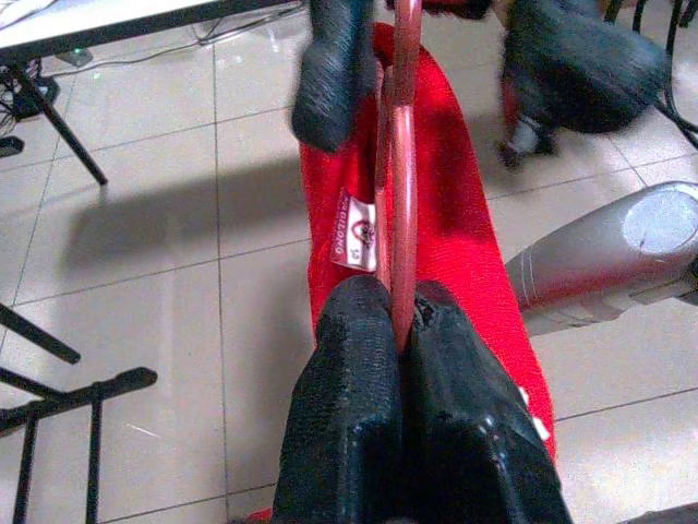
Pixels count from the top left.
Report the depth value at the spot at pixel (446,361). Roughly 0.064 m from the viewpoint.
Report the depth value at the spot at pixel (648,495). Roughly 0.812 m from the viewpoint.
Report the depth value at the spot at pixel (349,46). Roughly 0.099 m from the viewpoint.
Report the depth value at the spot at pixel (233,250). Roughly 1.121 m from the viewpoint.
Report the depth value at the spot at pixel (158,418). Roughly 0.943 m from the viewpoint.
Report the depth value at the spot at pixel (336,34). Roughly 0.097 m from the viewpoint.
